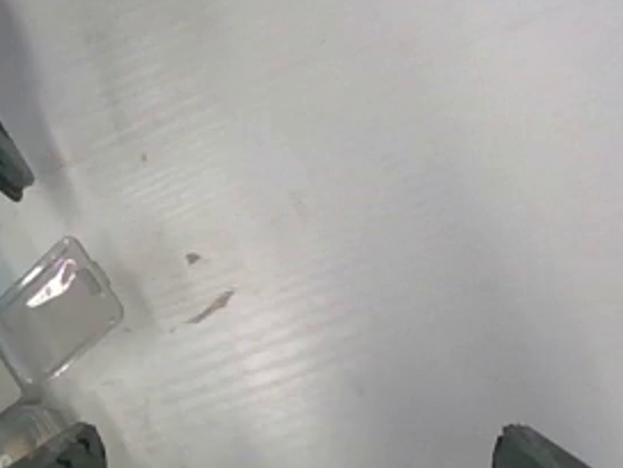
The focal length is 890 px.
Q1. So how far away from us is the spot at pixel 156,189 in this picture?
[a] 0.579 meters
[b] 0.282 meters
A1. b

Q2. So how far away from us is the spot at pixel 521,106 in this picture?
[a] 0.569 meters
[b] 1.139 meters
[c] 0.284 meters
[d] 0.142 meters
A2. c

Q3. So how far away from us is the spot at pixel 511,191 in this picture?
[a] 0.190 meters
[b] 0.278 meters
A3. b

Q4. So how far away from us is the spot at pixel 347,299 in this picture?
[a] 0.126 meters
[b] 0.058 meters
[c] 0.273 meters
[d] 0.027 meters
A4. c

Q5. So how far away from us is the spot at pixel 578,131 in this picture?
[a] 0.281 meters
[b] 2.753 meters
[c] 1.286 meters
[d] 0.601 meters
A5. a

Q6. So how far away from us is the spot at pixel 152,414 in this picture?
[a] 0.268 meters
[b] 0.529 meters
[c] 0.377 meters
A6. a

